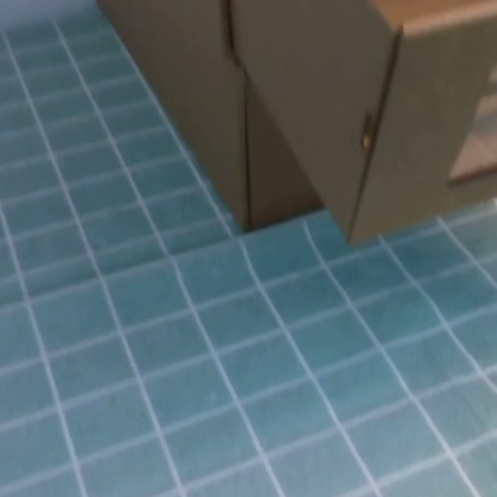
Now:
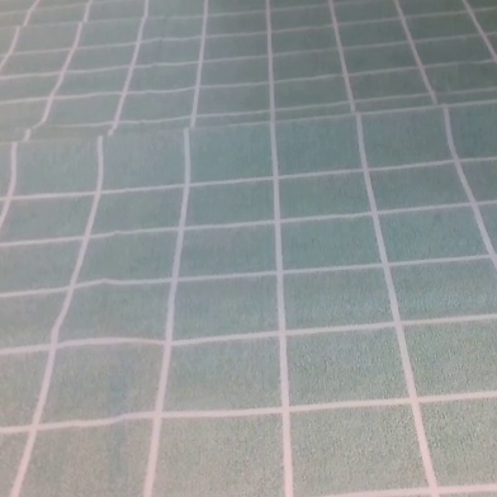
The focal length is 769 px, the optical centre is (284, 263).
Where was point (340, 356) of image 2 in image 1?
out of view
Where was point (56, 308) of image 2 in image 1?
out of view
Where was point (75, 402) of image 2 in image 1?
out of view
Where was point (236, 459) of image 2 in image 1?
out of view
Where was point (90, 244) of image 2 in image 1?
out of view
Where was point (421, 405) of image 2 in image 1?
out of view
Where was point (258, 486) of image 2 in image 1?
out of view
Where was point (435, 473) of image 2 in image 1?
out of view
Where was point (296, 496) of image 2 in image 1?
out of view
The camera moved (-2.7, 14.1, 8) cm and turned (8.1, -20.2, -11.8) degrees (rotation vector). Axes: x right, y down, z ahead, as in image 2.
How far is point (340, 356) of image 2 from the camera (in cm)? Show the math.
In image 1: out of view, so can't triangulate
Depth by eye ~ 26.8 cm
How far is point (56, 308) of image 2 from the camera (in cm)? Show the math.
In image 1: out of view, so can't triangulate
Depth by eye ~ 30.4 cm
